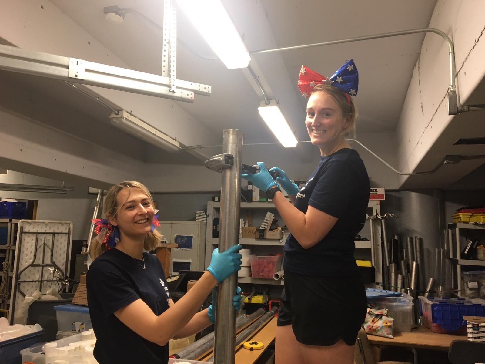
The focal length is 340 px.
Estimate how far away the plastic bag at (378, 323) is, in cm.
311.7
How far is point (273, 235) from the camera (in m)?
4.83
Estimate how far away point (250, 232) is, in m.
4.95
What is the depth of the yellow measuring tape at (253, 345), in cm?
288.3
